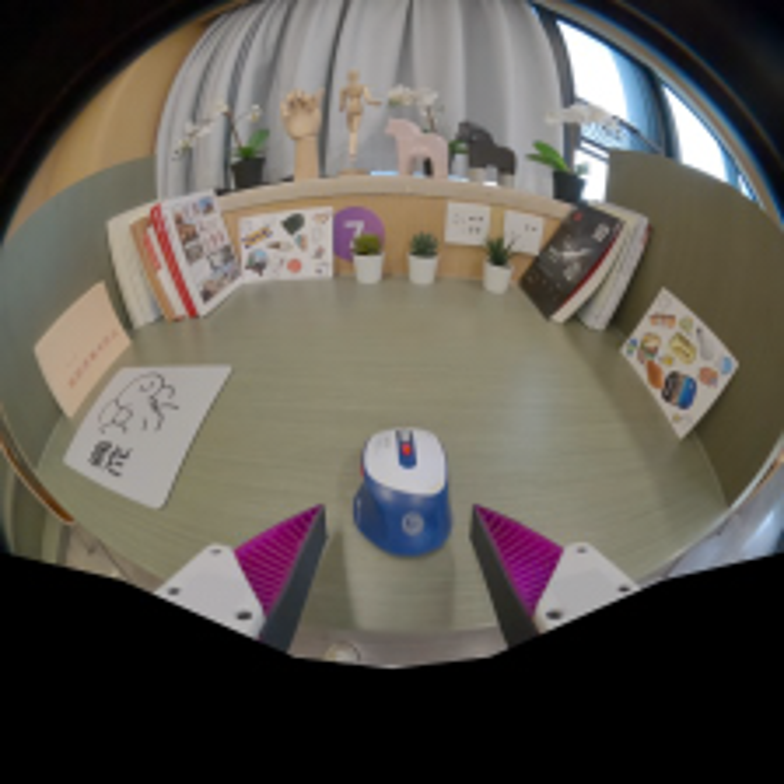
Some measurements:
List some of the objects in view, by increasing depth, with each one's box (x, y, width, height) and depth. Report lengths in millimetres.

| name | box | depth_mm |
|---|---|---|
| blue and white mouse | [354, 427, 98, 129] | 192 |
| book | [518, 206, 105, 116] | 430 |
| book | [150, 192, 92, 126] | 439 |
| book | [578, 203, 73, 126] | 453 |
| small potted succulent | [525, 140, 63, 63] | 461 |
| pink horse figurine | [385, 119, 63, 59] | 487 |
| small potted succulent | [483, 238, 31, 56] | 523 |
| small potted succulent | [354, 234, 31, 50] | 524 |
| small potted succulent | [410, 231, 28, 53] | 524 |
| sticker sheet | [238, 206, 94, 78] | 549 |

